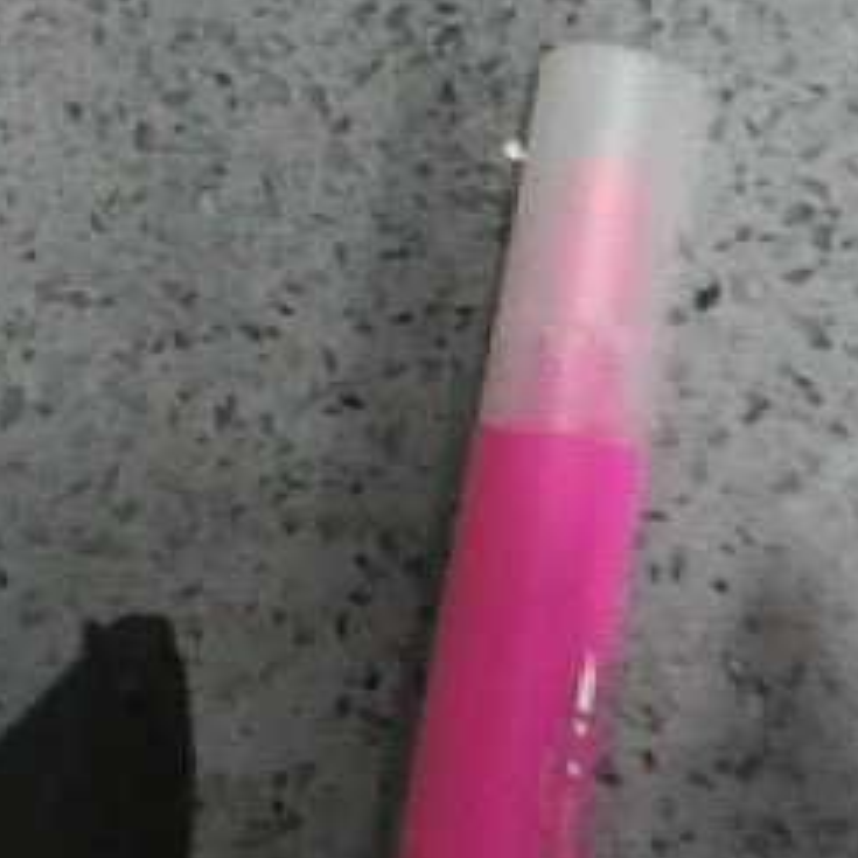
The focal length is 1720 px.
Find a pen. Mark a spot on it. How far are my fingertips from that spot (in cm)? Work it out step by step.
Where the fingertips would meet: at (535, 747), depth ≈ 11.6 cm
Pen: at (548, 537), depth ≈ 14.8 cm
Ahead = object depth - fingertip depth = 14.8 - 11.6 = 3.2 cm
Right of the fingertips ≈ 0.1 cm
Down from the fingertips ≈ -0.9 cm
Total distance = sqrt(ahead^2 + right^2 + down^2) = sqrt(3.2^2 + 0.1^2 + (-0.9)^2) = 3.3 cm
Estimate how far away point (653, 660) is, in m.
0.158
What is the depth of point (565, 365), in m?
0.151
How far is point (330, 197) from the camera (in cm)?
16.9
